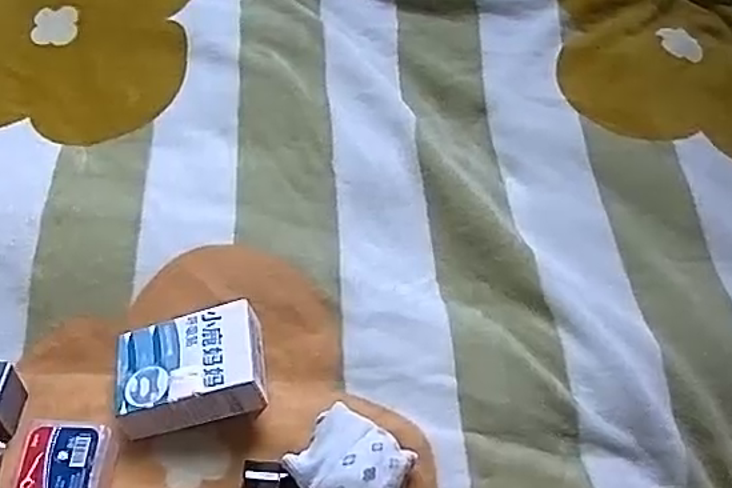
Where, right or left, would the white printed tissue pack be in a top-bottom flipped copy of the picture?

Left.

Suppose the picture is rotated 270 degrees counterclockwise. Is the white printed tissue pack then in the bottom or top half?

Top.

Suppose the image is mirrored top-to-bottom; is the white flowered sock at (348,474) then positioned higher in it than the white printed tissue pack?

Yes.

